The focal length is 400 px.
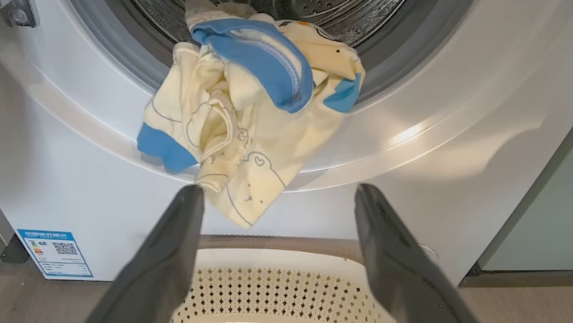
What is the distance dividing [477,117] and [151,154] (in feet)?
1.010

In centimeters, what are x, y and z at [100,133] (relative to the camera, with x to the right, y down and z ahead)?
(-18.0, -2.7, 37.4)

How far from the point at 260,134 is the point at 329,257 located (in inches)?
7.72

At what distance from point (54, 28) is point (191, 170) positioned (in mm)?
179

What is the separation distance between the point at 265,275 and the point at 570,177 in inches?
14.36

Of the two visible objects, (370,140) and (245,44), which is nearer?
(245,44)

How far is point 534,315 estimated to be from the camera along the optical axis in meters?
0.597

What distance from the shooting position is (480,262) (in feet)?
1.783

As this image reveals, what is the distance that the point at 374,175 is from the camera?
40.8 centimetres

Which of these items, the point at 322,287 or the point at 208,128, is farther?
the point at 322,287

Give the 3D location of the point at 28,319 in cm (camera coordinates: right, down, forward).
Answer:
(-36.3, 22.3, 55.2)

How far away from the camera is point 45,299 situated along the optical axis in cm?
57.3

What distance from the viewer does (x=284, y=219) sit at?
460 millimetres

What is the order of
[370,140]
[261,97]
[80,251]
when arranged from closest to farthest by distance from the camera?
[261,97]
[370,140]
[80,251]

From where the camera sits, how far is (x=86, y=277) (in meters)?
0.556

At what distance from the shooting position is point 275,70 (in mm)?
299

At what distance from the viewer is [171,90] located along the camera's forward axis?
13.46 inches

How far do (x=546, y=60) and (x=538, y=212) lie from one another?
0.217m

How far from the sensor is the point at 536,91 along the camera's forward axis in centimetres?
33.6

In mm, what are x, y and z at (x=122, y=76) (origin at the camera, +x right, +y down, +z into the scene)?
(-145, -75, 340)

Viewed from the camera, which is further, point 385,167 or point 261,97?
point 385,167

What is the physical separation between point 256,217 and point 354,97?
0.145 m

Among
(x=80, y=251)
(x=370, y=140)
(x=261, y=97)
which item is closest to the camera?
(x=261, y=97)
